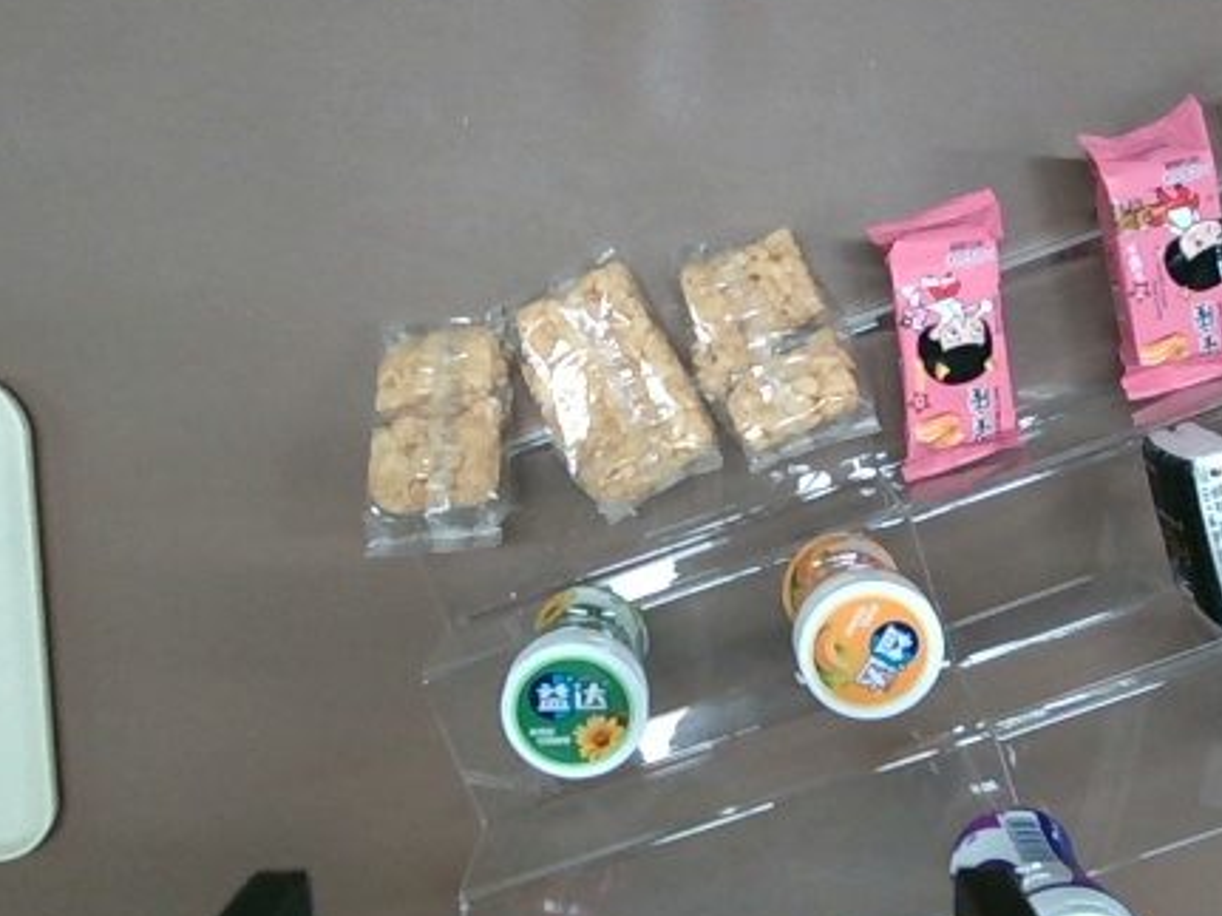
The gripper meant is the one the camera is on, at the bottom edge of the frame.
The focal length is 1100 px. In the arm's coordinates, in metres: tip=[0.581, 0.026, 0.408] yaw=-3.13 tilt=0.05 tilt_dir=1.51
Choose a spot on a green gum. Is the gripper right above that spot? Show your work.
Green gum: at (574, 699)
Going straight down, the gripper lands at: (698, 480)
Offset right in the image ≈ -0.045 m
Offset up in the image ≈ -0.063 m
Image right, in the arm's axes = (cos(yaw), sin(yaw)) = (cos(-3.13), sin(-3.13)) = (-1.000, -0.012)
Image up, in the arm's axes = (-sin(yaw), cos(yaw)) = (0.012, -1.000)
Move = offset right × image right + offset up × image up = -0.045 × (-1.000, -0.012) + (-0.063) × (0.012, -1.000) = (0.044, 0.064) m
Goal = tip + move = (0.581, 0.026) + (0.044, 0.064) = (0.625, 0.090) m
Distance to move = √(0.044² + 0.064²) = 0.078 m
Lined up (within 0.02 m)? 0.078 ≥ 0.02, so no
